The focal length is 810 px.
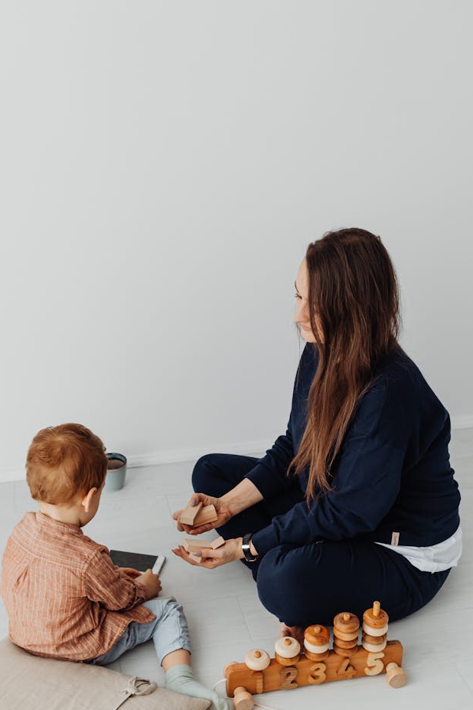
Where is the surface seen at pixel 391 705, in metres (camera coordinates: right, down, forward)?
(0.34, 0.76, 1.75)

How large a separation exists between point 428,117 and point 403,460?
1.34 meters

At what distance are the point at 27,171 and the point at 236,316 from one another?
2.64 ft

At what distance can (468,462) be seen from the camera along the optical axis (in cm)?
280

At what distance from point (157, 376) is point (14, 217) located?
689 millimetres

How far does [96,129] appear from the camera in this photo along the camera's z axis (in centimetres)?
247

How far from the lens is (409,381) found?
181 centimetres

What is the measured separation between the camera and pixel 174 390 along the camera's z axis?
2.77 metres

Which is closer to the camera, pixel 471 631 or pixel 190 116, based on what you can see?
pixel 471 631

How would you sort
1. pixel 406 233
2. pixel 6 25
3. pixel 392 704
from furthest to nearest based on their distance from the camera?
pixel 406 233 → pixel 6 25 → pixel 392 704

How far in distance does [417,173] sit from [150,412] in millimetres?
1204

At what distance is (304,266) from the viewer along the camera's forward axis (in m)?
1.83

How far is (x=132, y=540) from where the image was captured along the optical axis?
2.38 metres

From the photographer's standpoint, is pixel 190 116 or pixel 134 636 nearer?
pixel 134 636

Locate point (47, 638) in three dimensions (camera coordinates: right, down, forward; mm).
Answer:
(-415, 623, 1767)

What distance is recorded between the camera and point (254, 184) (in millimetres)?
2620

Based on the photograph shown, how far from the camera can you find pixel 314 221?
2699 mm

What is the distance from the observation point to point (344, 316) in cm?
180

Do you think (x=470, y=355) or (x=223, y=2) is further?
(x=470, y=355)

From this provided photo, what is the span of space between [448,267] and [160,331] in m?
1.03

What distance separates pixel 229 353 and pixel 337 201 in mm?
617

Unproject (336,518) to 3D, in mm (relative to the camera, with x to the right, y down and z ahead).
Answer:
(229, 374, 1861)

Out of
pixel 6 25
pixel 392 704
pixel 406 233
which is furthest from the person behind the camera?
pixel 406 233
